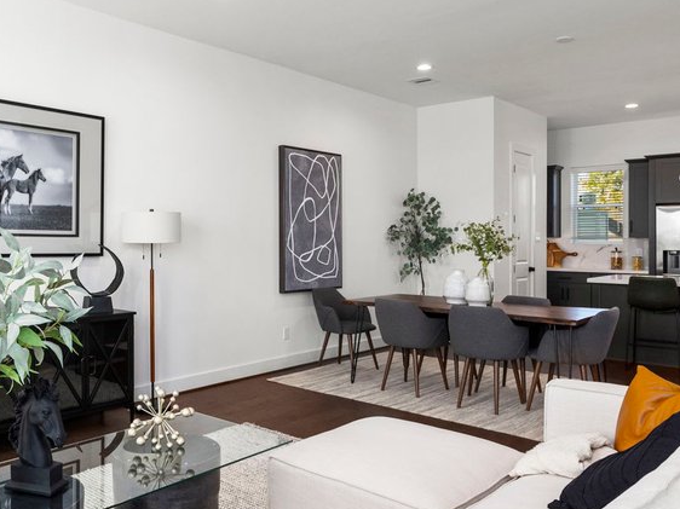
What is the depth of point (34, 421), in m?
2.047
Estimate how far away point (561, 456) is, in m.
2.389
